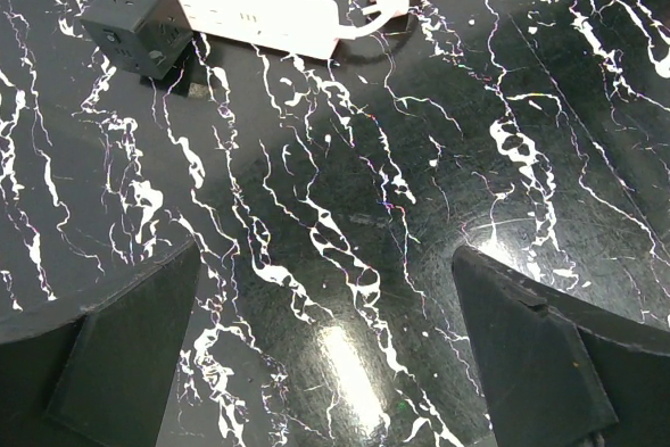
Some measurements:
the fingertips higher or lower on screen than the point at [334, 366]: Higher.
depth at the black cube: 36 centimeters.
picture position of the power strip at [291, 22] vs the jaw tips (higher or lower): Higher.
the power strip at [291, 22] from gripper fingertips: 28 centimeters.
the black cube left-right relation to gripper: Left.
